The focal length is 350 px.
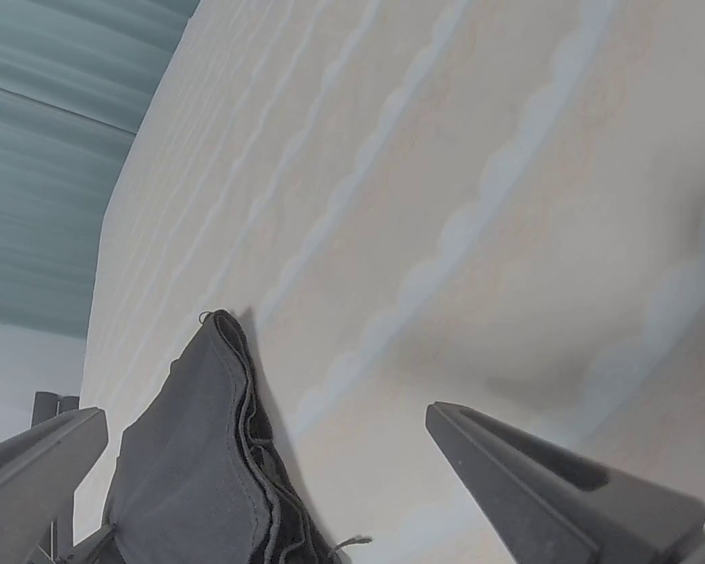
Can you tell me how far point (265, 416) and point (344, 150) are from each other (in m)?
0.163

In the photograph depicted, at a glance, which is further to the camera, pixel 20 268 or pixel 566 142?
pixel 20 268

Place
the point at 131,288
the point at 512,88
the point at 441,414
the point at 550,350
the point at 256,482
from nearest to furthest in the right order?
the point at 441,414
the point at 550,350
the point at 512,88
the point at 256,482
the point at 131,288

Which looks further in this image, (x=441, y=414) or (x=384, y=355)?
(x=384, y=355)

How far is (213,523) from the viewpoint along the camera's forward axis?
17.9 cm

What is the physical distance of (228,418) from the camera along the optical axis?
196 mm

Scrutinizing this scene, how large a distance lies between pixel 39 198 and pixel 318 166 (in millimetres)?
1862

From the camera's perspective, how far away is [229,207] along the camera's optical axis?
0.299 metres

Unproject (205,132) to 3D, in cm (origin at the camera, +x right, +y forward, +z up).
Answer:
(-18.5, 40.5, 19.5)

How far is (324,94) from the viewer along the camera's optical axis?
0.228 meters

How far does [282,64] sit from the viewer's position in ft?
0.933

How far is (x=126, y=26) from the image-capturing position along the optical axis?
0.981 meters

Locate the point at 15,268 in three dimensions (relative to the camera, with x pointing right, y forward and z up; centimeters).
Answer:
(-190.0, 142.7, 2.3)

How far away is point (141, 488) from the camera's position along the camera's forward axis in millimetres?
255

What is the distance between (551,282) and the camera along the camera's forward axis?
0.383ft

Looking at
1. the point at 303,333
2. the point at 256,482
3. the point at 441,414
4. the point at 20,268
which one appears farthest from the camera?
the point at 20,268

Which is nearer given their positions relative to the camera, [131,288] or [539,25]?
[539,25]

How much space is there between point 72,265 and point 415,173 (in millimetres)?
2183

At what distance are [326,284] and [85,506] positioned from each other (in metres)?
0.702

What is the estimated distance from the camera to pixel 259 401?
20.5 cm

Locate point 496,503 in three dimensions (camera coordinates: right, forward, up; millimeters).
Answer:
(33, 71, -48)

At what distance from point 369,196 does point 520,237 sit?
0.081 meters

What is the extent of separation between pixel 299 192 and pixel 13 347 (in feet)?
8.428
